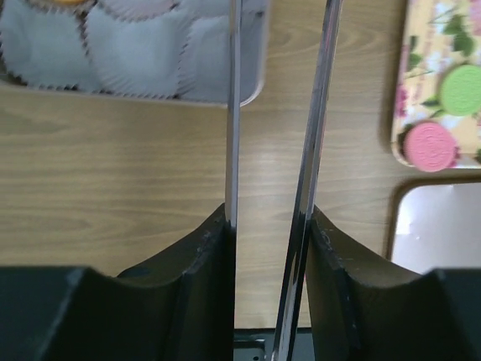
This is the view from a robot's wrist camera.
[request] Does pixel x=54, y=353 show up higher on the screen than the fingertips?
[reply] no
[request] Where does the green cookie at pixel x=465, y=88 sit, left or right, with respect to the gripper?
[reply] right
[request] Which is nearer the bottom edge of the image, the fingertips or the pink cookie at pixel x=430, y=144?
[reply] the fingertips
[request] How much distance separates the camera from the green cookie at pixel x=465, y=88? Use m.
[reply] 0.283 m
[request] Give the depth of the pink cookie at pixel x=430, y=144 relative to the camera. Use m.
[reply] 0.291 m
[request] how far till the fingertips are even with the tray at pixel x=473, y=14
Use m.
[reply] 0.192 m
